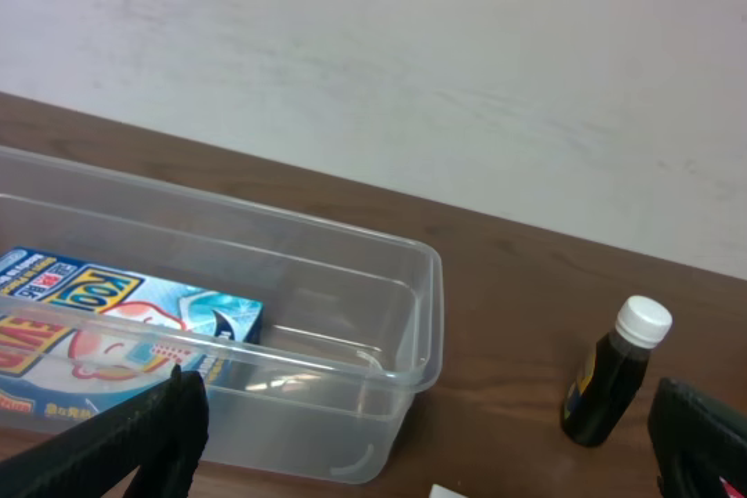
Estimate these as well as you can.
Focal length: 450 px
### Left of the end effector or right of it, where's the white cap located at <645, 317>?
Right.

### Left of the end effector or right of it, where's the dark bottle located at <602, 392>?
Right.

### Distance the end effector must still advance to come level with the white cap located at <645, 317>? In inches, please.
Approximately 6.4 in.

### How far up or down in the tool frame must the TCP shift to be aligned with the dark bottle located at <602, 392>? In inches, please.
5.5 in down.

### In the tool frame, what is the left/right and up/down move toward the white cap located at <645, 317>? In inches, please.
5.3 in right / 3.3 in down.

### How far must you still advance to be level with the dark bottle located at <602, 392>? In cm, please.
Approximately 16.0 cm.

